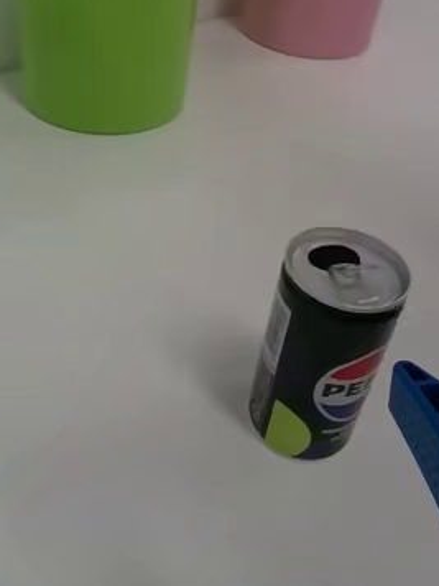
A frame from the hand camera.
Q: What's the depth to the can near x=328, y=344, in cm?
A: 27.4 cm
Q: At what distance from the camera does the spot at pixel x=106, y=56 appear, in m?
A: 0.479 m
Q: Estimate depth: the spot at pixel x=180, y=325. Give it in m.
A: 0.382 m
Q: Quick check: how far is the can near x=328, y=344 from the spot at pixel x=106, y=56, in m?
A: 0.318 m
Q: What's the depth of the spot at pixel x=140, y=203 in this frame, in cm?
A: 46.6 cm
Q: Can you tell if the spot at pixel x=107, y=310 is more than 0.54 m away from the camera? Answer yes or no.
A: No
